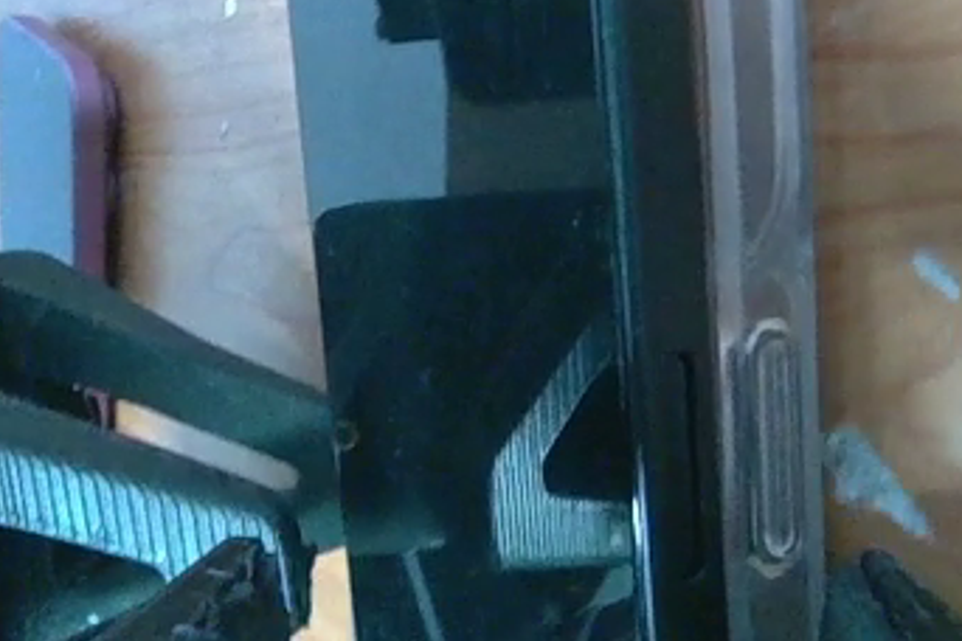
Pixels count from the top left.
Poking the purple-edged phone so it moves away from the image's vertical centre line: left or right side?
right
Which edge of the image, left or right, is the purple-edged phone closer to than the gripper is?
left
